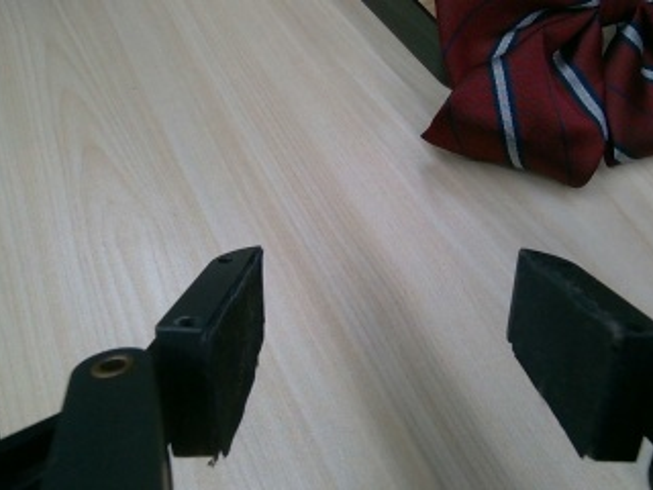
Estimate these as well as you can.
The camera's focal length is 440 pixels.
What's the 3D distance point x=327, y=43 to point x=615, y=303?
They're about 7.6 in apart.
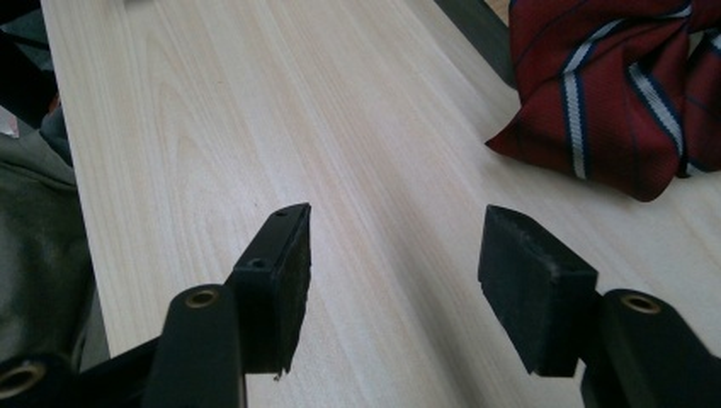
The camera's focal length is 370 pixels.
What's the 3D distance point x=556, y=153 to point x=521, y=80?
They're about 1.2 in apart.
